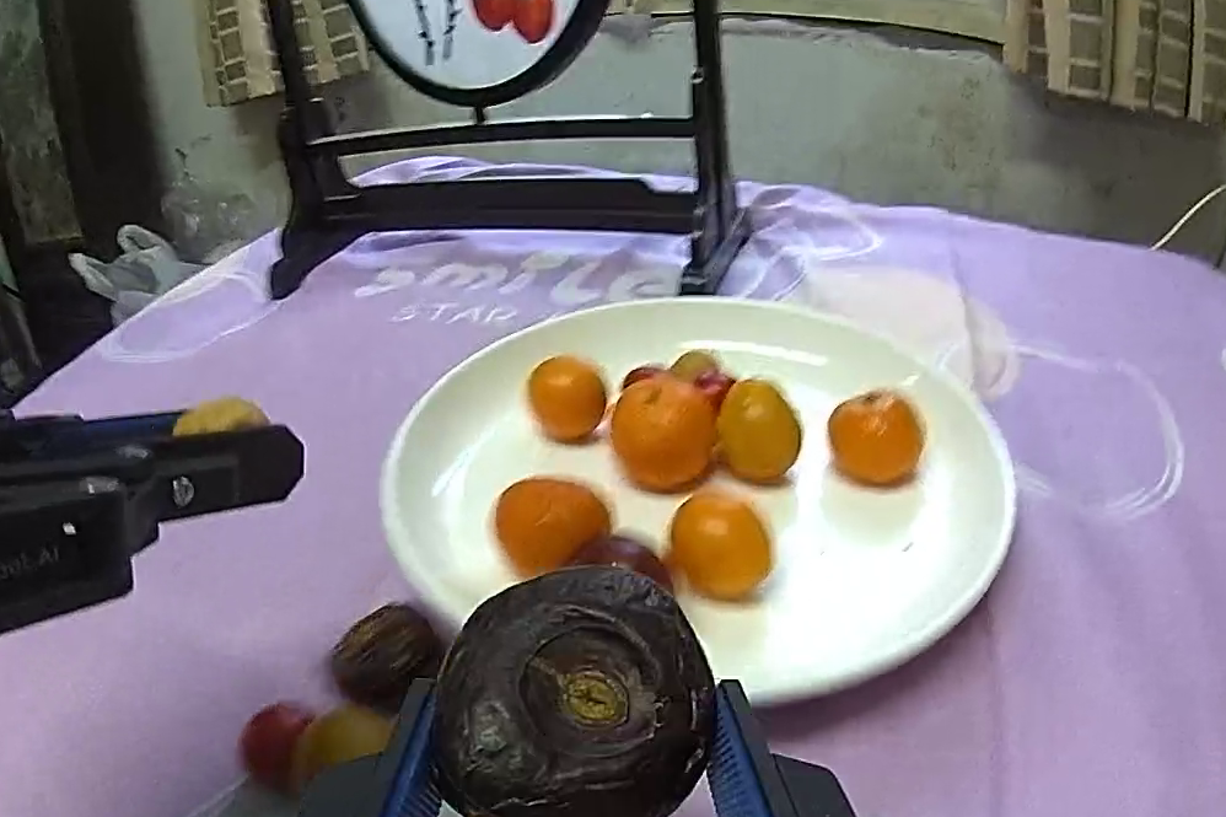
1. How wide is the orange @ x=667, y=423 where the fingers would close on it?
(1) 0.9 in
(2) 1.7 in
(2)
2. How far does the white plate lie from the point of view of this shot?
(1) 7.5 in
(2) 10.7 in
(2)
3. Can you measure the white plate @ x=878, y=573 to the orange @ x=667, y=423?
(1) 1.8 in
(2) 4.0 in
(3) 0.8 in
(2)
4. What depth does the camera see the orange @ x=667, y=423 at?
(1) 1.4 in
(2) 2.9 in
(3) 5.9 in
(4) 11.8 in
(4)
